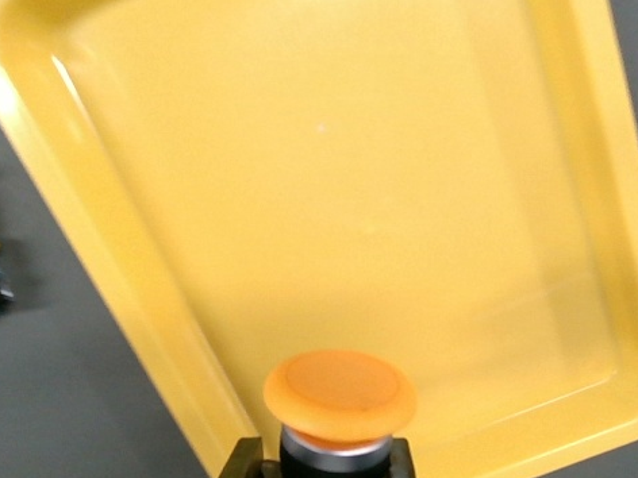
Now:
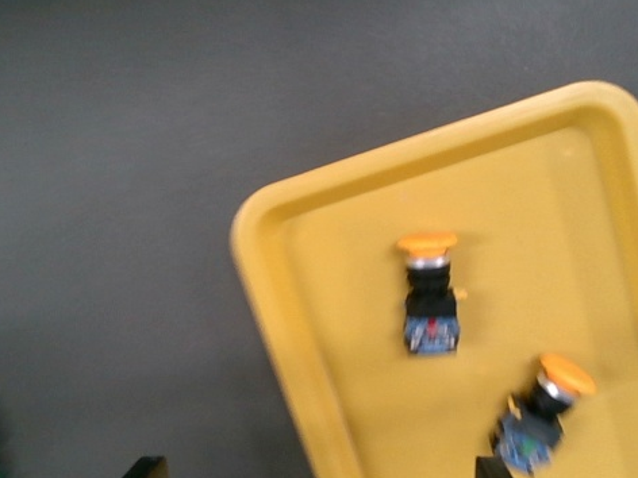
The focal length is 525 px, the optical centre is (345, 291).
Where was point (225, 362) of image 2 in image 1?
[14, 260]
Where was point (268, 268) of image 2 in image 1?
[31, 100]
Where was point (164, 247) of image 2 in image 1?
out of view
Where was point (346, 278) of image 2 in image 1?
[162, 115]
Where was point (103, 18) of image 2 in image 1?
out of view
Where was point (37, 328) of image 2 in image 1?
out of view
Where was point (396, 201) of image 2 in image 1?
out of view
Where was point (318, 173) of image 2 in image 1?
out of view
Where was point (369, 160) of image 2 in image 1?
out of view
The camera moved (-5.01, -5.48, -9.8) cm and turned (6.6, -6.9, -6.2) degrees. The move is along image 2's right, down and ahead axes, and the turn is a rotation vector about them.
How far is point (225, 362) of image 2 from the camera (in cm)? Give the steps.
In image 1: (14, 260)
Lens distortion: small
Corrected for the turn = (14, 260) rotated by (-6.6, 6.9, 6.2) degrees = (99, 291)
Disparity in x = 99 - 225 = -126 px
Pixels from centre = 99 - 345 = -246 px
Depth = (focal length · move right - pixels from centre · move ahead) / disparity = (525 · (-5.01) - (-246) · (-9.8)) / (-126) = (-2630.25 - 2410.8) / (-126) = -5041.05 / (-126) = 40.0 cm
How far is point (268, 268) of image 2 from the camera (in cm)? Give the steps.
In image 1: (31, 100)
Lens distortion: small
Corrected for the turn = (31, 100) rotated by (-6.6, 6.9, 6.2) degrees = (137, 149)
Disparity in x = 137 - 268 = -131 px
Pixels from centre = 137 - 345 = -208 px
Depth = (focal length · move right - pixels from centre · move ahead) / disparity = (525 · (-5.01) - (-208) · (-9.8)) / (-131) = (-2630.25 - 2038.4) / (-131) = -4668.65 / (-131) = 35.6 cm
